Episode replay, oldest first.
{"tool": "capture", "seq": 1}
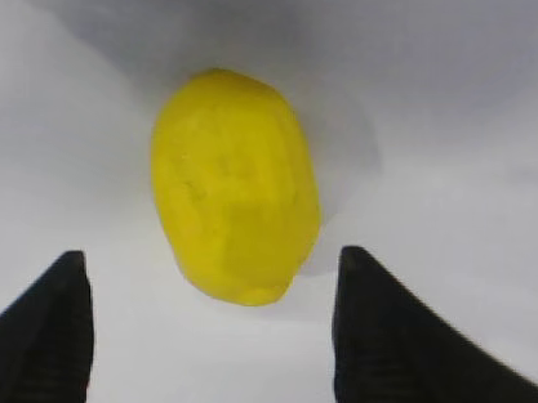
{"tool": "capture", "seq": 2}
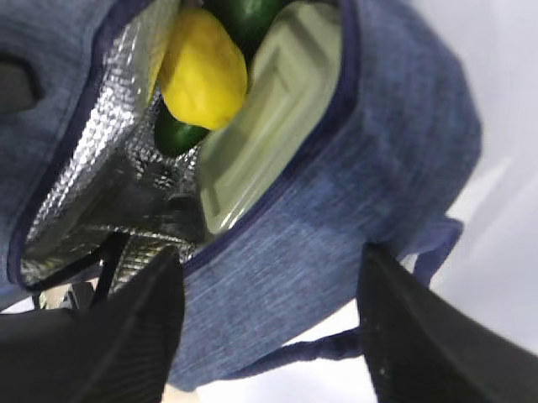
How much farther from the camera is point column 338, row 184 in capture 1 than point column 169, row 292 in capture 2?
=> 0.113 m
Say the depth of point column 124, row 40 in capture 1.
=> 0.197 m
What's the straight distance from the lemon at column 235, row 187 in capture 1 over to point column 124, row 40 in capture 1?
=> 0.068 m
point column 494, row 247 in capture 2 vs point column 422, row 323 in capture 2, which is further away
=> Point column 494, row 247 in capture 2
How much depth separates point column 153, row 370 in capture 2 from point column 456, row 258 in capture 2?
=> 0.131 m
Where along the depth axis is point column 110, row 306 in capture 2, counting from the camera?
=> 0.084 m
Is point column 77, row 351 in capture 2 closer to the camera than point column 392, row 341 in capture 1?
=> Yep
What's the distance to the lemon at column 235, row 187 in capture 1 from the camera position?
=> 0.166 m
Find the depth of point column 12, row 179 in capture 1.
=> 0.201 m
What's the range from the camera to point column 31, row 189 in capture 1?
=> 0.203 m
